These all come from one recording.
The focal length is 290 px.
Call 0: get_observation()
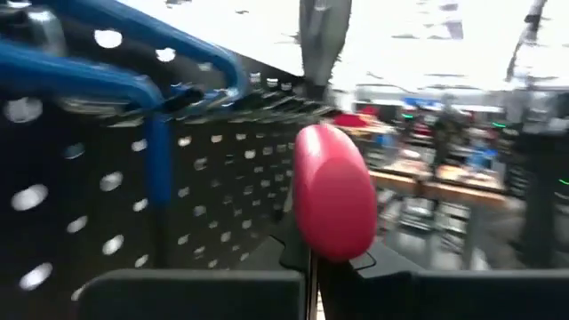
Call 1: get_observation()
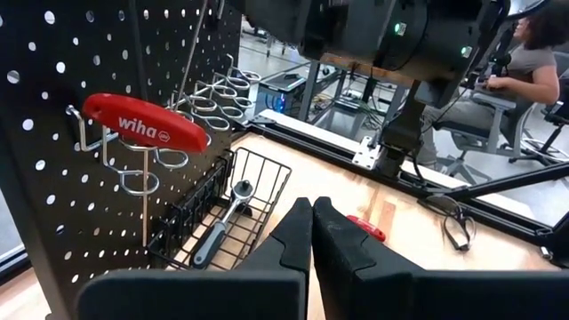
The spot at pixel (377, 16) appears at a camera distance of 13.3 centimeters.
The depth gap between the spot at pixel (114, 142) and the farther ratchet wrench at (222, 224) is 20.8 centimeters.
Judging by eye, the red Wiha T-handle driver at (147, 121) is 16.5 centimeters from the camera.
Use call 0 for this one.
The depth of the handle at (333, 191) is 6.3 centimeters.
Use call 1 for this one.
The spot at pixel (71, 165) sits 18.3 centimeters from the camera.
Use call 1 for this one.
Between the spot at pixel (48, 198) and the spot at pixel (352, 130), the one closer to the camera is the spot at pixel (48, 198).
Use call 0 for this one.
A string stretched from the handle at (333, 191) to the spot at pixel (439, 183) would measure 189.9 centimeters.
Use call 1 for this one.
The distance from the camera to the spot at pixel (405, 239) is 53.3 centimeters.
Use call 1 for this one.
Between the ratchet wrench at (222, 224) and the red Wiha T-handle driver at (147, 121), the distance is 27.6 centimeters.
